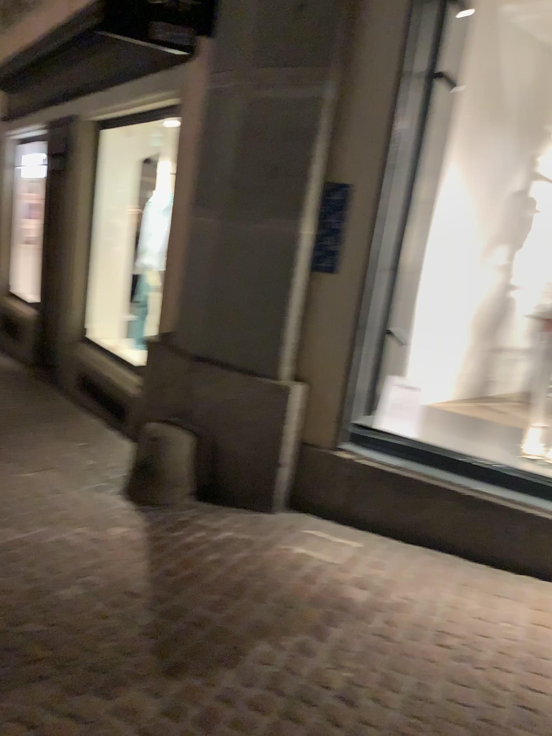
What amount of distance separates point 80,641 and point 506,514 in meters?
1.95

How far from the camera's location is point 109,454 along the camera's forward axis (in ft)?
12.8

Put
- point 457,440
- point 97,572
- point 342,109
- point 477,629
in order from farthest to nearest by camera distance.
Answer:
point 457,440 → point 342,109 → point 97,572 → point 477,629

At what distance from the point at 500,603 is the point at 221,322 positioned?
1.88 m

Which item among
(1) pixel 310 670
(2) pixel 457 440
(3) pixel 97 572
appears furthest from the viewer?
(2) pixel 457 440

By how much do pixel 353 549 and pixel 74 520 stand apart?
1.37m

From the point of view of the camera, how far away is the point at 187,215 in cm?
333

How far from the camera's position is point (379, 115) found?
3.00 meters

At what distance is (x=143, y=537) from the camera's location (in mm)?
2861

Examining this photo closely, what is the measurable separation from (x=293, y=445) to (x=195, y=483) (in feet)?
1.90

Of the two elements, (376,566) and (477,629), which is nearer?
(477,629)

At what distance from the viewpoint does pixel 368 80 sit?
2979 millimetres

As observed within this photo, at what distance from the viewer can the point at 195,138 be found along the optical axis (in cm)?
331

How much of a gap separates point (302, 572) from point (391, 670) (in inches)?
26.0

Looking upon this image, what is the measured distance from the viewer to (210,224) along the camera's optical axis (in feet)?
10.8

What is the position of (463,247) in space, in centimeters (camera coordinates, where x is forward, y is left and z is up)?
(452, -139, 84)

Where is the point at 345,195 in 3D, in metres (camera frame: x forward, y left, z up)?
(3.07, -0.35, 0.83)

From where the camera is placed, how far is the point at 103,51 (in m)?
3.44

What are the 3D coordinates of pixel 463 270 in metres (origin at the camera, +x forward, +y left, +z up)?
(4.56, -1.40, 0.67)

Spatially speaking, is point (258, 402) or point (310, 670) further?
point (258, 402)

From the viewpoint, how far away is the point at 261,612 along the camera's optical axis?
2.35 meters

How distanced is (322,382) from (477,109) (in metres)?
2.29

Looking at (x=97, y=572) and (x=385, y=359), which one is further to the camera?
(x=385, y=359)
